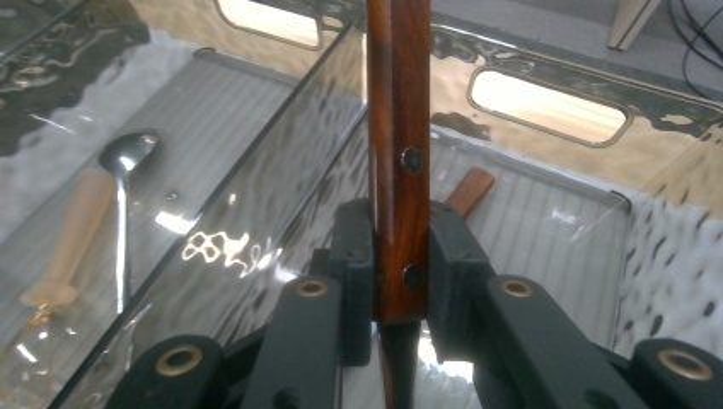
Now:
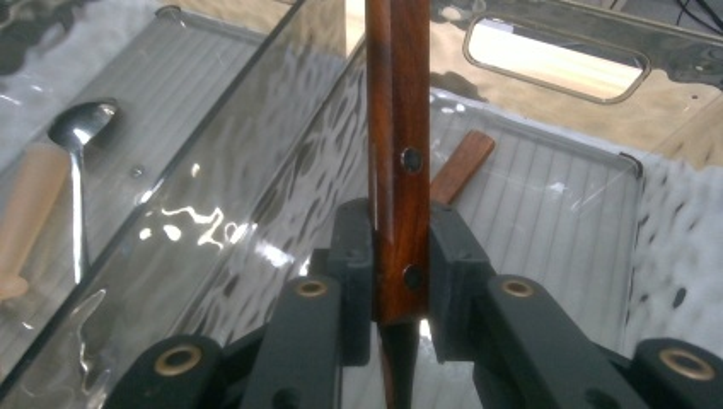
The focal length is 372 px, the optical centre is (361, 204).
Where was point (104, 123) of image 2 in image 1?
[147, 152]
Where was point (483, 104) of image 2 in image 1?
[485, 143]
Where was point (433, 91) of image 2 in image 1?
[441, 129]
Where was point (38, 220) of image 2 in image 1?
[87, 236]
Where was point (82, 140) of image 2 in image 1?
[127, 167]
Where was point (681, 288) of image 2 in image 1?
[658, 316]
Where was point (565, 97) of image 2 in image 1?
[559, 140]
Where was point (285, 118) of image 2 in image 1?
[307, 152]
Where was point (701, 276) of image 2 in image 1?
[675, 305]
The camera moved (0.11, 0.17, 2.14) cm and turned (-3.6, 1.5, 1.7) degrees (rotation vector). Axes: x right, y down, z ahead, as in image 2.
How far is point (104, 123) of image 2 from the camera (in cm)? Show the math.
Match in image 1: (147, 152)
Lens distortion: small
With the camera's turn undone = (147, 152) rotated by (3.6, -1.5, -1.7) degrees = (130, 134)
Disparity in x = 130 − 104 = 26 px
Pixels from centre = 130 − 361 = -231 px
Depth = (focal length × move right − pixels from centre × move ahead) ÷ disparity = (372 × 0.11 − (-231) × 2.14) ÷ 26 = (40.92 − (-494.34)) ÷ 26 = 535.26 ÷ 26 = 20.6 cm
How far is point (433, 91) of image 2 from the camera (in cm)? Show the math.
Match in image 1: (441, 129)
Lens distortion: small
With the camera's turn undone = (441, 129) rotated by (3.6, -1.5, -1.7) degrees = (429, 103)
Disparity in y = 103 − 91 = 12 px
Pixels from centre = 103 − 204 = -101 px
Depth = (focal length × move down − pixels from centre × move ahead) ÷ disparity = (372 × 0.17 − (-101) × 2.14) ÷ 12 = (63.24 − (-216.14)) ÷ 12 = 279.38 ÷ 12 = 23.3 cm
